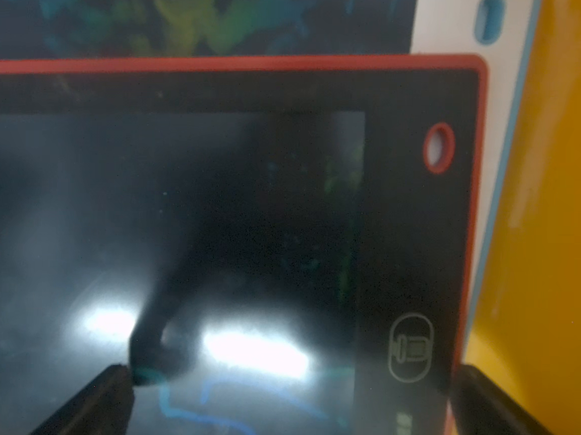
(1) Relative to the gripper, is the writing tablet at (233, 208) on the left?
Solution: Yes.
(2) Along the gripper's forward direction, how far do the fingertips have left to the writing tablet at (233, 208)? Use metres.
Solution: 0.017 m.
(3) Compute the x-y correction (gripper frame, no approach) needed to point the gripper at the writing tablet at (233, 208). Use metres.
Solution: Left by 0.017 m, then up by 0.043 m.
